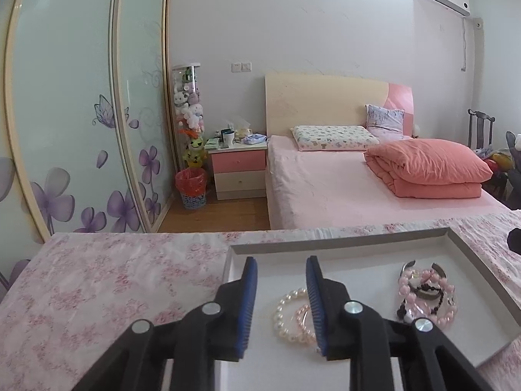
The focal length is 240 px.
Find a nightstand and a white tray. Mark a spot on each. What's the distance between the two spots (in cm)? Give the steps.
Nightstand: at (239, 166), depth ≈ 185.5 cm
White tray: at (283, 386), depth ≈ 15.7 cm
Offset in the image plane ≈ 58.5 cm
Depth offset = 185.5 − 15.7 = 169.8 cm
Distance = √(offset in the image plane² + depth offset²) = √(58.5² + 169.8²) = 179.6 cm
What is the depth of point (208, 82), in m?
1.812
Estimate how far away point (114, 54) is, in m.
0.872
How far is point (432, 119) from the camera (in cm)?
215.9
